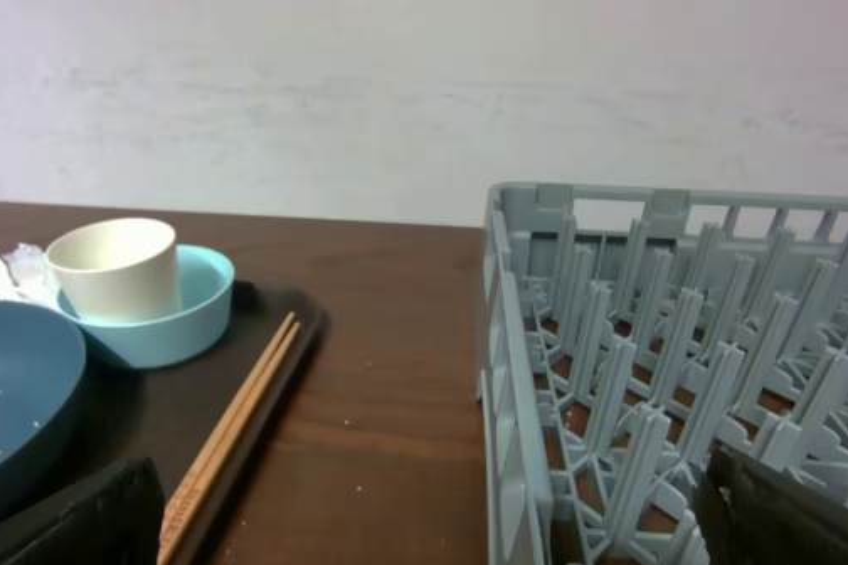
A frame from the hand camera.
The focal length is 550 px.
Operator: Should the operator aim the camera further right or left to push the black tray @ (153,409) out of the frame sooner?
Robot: Right.
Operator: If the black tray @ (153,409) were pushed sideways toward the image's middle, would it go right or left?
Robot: Right.
